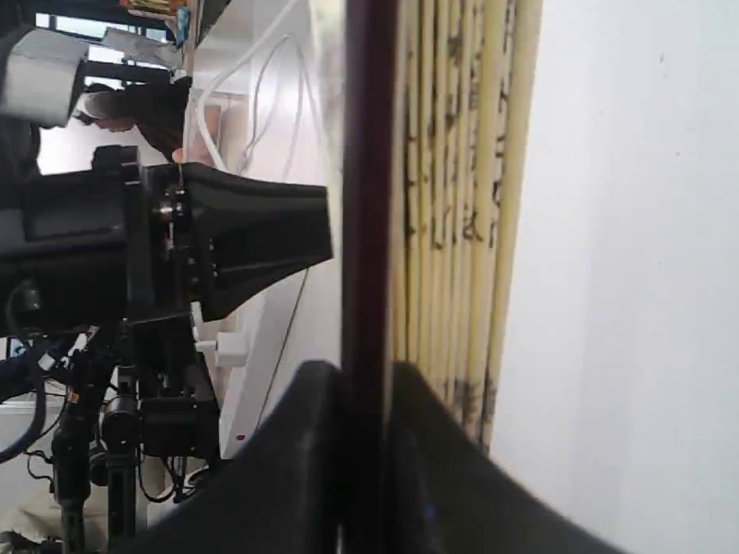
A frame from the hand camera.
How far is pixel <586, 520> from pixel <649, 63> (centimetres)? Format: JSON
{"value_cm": 15.0}

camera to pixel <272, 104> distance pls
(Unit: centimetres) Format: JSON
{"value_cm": 83.8}

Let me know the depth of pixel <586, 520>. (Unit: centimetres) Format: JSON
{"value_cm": 25.1}

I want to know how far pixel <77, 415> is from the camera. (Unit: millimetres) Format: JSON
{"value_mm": 1322}

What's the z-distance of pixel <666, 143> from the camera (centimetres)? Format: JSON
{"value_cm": 21.3}

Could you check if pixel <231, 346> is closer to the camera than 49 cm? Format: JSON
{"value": false}

